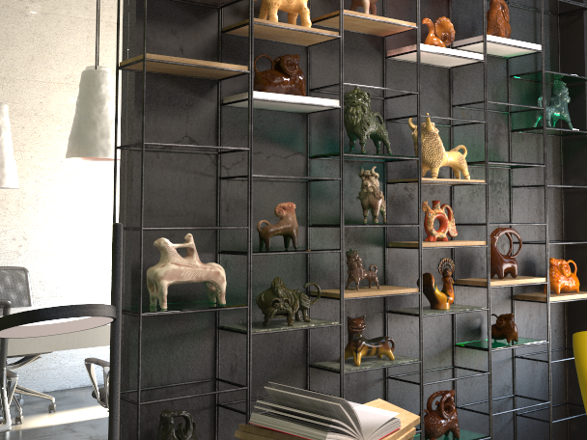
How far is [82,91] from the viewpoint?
364 centimetres

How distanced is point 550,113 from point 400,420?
229cm

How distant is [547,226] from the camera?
484cm

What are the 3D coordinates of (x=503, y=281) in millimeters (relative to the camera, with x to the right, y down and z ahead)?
(1147, 337, 4629)

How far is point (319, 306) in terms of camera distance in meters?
4.25

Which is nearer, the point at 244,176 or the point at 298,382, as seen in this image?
the point at 244,176

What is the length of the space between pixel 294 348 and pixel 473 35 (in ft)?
6.95

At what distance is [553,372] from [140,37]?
3.26m

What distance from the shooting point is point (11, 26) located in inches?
137

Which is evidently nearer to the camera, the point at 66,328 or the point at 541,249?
the point at 66,328

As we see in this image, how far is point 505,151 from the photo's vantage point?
5033 mm

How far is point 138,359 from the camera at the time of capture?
11.2 feet

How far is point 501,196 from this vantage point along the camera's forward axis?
16.4 feet

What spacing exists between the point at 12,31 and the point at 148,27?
1.83ft

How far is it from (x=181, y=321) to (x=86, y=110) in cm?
99

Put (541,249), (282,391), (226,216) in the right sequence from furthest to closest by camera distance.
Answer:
(541,249) > (226,216) > (282,391)

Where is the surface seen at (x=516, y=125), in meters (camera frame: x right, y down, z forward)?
(1.36, -0.57, 5.09)

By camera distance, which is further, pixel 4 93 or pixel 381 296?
pixel 381 296

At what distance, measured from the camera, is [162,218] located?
377 cm

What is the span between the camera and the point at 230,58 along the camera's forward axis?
3.96 metres

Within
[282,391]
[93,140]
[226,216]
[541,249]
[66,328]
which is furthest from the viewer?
[541,249]

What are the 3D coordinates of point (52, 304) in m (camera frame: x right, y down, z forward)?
(-0.96, 0.33, 3.58)

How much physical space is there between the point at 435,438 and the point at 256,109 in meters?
1.90
